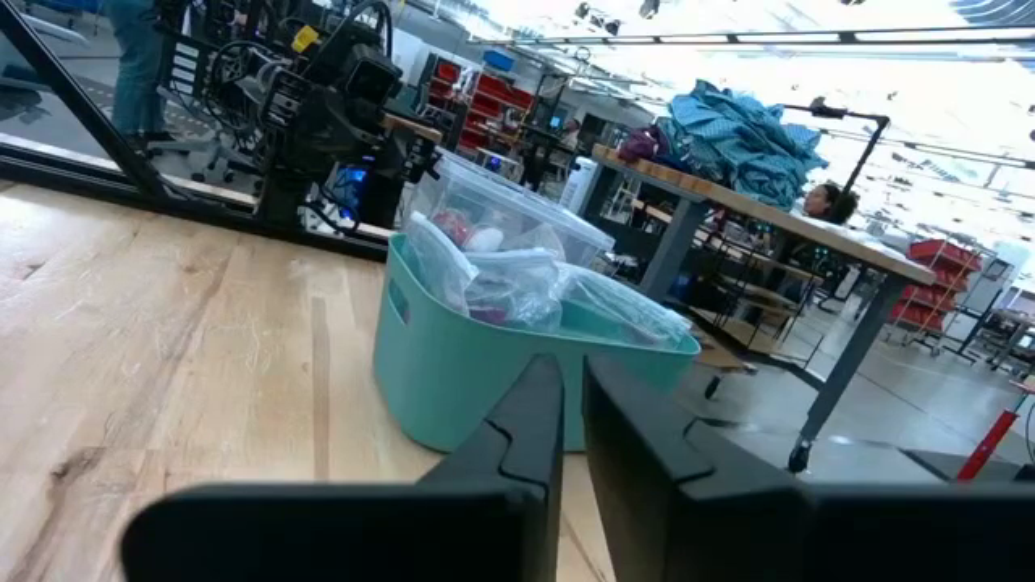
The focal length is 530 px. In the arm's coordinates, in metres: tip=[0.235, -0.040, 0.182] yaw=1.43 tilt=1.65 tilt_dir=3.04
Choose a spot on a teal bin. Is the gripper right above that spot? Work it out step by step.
Teal bin: at (450, 361)
Spot straight below the gripper: below the picture
Error right in the picture ≈ -0.018 m
Error up in the picture ≈ 0.238 m
Picture right, in the arm's axes = (cos(yaw), sin(yaw)) = (cos(1.43), sin(1.43)) = (0.140, 0.990)
Picture up, in the arm's axes = (-sin(yaw), cos(yaw)) = (-0.990, 0.140)
Move = error right * picture right + error up * picture up = -0.018 * (0.140, 0.990) + 0.238 * (-0.990, 0.140) = (-0.238, 0.016) m
Goal = tip + move = (0.235, -0.040) + (-0.238, 0.016) = (-0.003, -0.024) m
Distance to move = sqrt((-0.238)^2 + 0.016^2) = 0.239 m
Lined up (within 0.02 m)? 0.239 >= 0.02, so no
